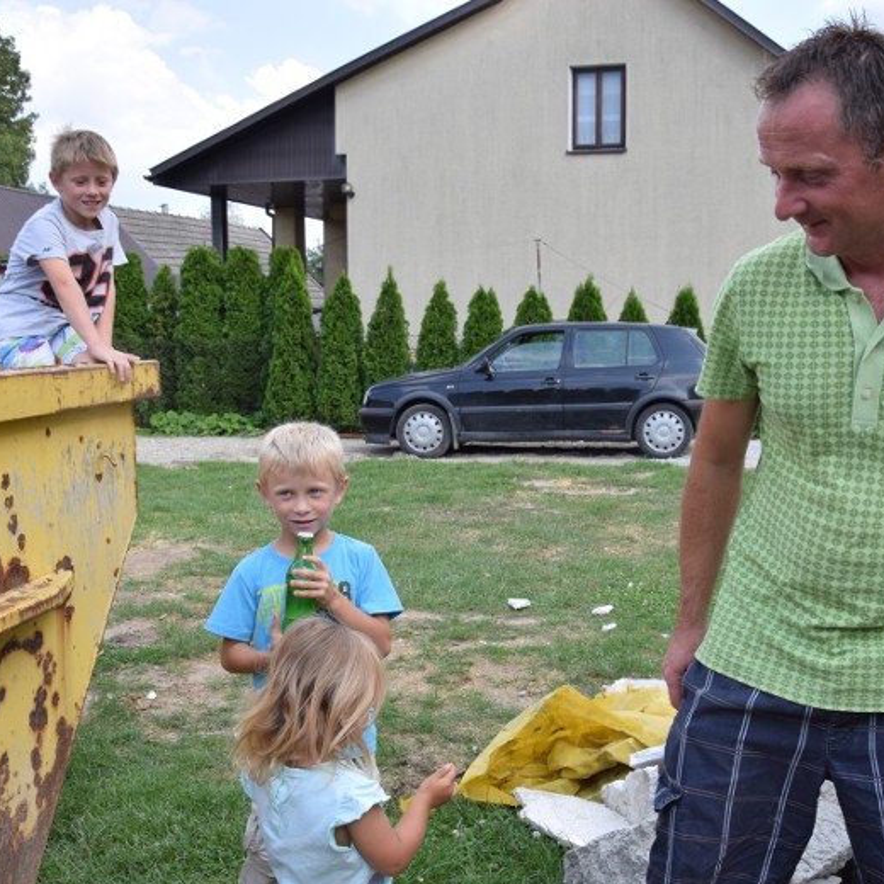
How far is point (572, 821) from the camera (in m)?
3.539
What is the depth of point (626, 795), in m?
3.375
